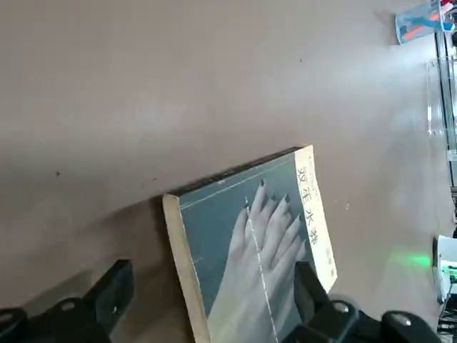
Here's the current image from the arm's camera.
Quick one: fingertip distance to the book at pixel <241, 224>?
approx. 4.9 centimeters
